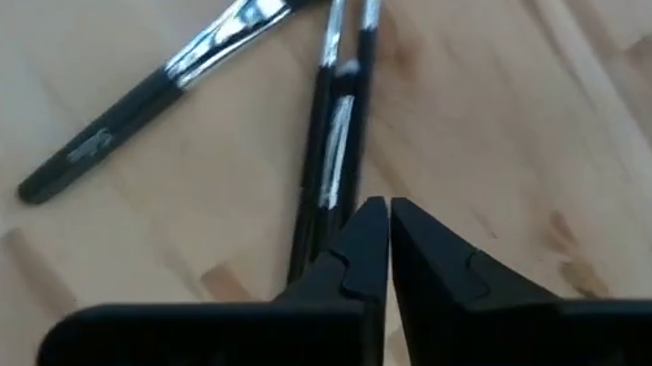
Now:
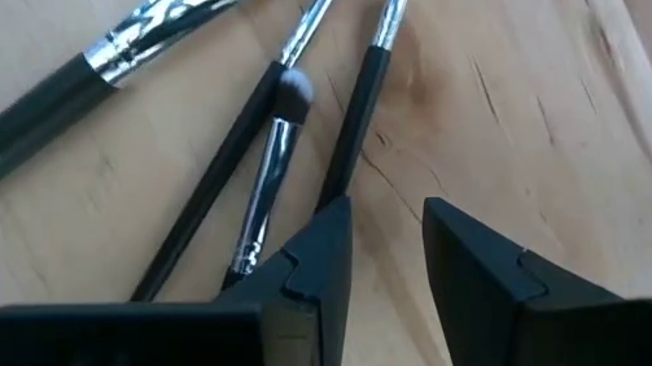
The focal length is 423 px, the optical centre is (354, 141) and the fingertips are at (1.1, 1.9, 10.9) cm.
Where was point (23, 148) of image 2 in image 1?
[127, 132]
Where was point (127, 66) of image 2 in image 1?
[193, 75]
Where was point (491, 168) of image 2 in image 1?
[460, 104]
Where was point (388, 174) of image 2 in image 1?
[387, 120]
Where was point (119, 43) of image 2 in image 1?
[187, 60]
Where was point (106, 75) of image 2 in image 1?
[178, 82]
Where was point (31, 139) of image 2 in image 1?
[132, 126]
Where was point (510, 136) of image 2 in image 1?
[471, 80]
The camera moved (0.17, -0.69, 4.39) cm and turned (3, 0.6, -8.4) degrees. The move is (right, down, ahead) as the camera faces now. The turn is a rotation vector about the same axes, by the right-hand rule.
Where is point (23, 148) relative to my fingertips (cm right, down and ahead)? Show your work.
Match in image 1: (127, 132)
Lens distortion: small
Corrected for the turn = (127, 132) rotated by (-3, -0.6, 8.4) degrees = (124, 121)
Disparity in x = 124 − 23 = 101 px
Pixels from centre = 124 − 354 = -230 px
Depth = (focal length × move right − pixels from centre × move ahead) / disparity = (423 × 0.17 − (-230) × 4.39) / 101 = (71.91 − (-1009.7)) / 101 = 1081.61 / 101 = 10.7 cm
Right of the camera = (x − centre x) × depth / focal length = (23 − 354) × 10.7 / 423 = -8.4 cm
Down from the camera = (y − centre y) × depth / focal length = (148 − 141) × 10.7 / 423 = 0.2 cm
Offset = (right, down, depth) − fingertips = (-8.4, 0.2, 10.7) − (1.1, 1.9, 10.9) = (-9.5, -1.7, -0.2) cm
Between the fingers? no
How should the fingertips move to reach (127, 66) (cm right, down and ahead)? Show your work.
Match in image 1: (193, 75)
Lens distortion: small
Corrected for the turn = (193, 75) rotated by (-3, -0.6, 8.4) degrees = (199, 74)
Disparity in x = 199 − 127 = 72 px
Pixels from centre = 199 − 354 = -155 px
Depth = (focal length × move right − pixels from centre × move ahead) / disparity = (423 × 0.17 − (-155) × 4.39) / 72 = (71.91 − (-680.45)) / 72 = 752.36 / 72 = 10.4 cm
Right of the camera = (x − centre x) × depth / focal length = (127 − 354) × 10.4 / 423 = -5.6 cm
Down from the camera = (y − centre y) × depth / focal length = (66 − 141) × 10.4 / 423 = -1.8 cm
Offset = (right, down, depth) − fingertips = (-5.6, -1.8, 10.4) − (1.1, 1.9, 10.9) = (-6.7, -3.7, -0.5) cm
Between the fingers? no
